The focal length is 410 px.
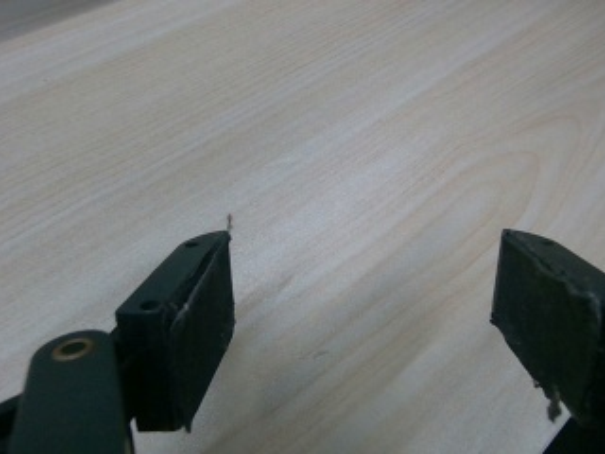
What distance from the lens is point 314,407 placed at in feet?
0.361

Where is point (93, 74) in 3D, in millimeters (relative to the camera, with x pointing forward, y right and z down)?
(153, -75, -55)

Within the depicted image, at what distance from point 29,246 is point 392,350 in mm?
110

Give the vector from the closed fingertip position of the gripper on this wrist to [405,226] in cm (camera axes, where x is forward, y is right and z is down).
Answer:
(2.2, 1.6, -0.8)

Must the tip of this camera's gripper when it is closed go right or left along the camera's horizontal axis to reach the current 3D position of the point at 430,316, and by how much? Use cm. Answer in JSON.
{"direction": "right", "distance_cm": 2.1}

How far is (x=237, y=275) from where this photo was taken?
125 mm

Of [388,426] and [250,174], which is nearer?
[388,426]

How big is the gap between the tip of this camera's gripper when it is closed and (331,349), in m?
0.029

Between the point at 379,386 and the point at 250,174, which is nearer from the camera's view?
the point at 379,386

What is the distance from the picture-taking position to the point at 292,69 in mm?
161

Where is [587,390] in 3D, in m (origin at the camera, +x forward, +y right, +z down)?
(0.063, 0.046, 0.027)

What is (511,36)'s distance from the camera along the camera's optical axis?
179 millimetres

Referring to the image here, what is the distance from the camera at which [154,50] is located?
16.1cm

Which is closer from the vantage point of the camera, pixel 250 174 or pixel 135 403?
pixel 135 403

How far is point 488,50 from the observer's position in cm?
17.4

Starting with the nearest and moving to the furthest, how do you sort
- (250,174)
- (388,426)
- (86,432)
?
(86,432), (388,426), (250,174)

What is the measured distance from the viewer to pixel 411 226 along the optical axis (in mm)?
135

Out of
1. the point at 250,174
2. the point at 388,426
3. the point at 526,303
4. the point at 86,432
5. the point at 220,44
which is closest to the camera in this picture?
the point at 86,432

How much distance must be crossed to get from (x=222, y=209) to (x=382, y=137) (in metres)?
0.064

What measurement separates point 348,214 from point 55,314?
0.089 metres

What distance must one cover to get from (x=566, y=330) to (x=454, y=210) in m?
0.075

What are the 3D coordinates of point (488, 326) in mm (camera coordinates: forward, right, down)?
(122, 57, 31)

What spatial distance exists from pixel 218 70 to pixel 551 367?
0.472 feet

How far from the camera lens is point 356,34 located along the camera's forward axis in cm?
17.2

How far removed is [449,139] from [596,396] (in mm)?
109

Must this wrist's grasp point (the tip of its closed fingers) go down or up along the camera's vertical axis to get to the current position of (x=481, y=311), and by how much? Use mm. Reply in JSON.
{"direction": "down", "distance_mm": 19}

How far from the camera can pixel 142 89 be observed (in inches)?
5.99
